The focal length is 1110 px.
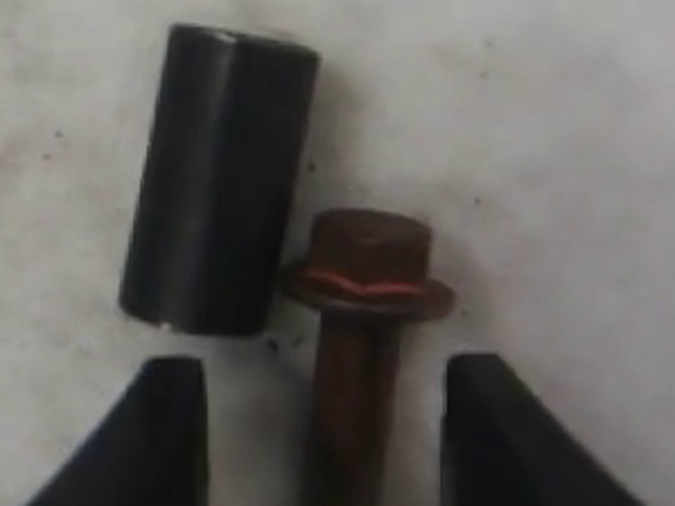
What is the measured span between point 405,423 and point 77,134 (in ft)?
0.180

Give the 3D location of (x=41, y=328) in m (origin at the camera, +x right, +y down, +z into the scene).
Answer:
(-0.037, 0.009, 0.140)

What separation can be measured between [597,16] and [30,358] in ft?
0.272

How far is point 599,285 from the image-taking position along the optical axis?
142 mm

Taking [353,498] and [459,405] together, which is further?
[353,498]

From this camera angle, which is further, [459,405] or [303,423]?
[303,423]

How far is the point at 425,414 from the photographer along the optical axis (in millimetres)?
143

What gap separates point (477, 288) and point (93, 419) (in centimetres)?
5.1

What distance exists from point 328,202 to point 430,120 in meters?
0.016

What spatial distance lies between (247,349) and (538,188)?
42 millimetres

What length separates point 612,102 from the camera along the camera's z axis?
139 millimetres

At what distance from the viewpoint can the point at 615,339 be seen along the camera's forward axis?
0.143 m

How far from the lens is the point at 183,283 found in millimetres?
125

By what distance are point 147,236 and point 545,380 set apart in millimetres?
54

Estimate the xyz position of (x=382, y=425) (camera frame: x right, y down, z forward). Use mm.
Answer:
(5, 20, 135)

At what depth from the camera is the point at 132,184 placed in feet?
0.451

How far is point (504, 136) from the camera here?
139 millimetres

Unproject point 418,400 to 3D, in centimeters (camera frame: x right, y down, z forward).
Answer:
(1.0, 1.9, 14.3)

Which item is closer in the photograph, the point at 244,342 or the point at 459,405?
the point at 459,405

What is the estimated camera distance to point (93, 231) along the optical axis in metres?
0.138

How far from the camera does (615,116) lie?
0.139 metres
